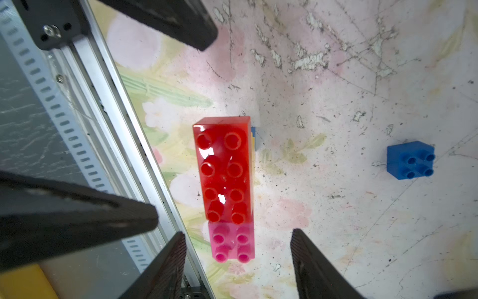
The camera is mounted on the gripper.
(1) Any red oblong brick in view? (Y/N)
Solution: Y
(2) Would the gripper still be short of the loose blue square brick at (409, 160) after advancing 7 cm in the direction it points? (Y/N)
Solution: Y
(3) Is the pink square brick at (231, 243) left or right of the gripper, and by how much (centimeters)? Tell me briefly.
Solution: Best guess: 0.5 cm left.
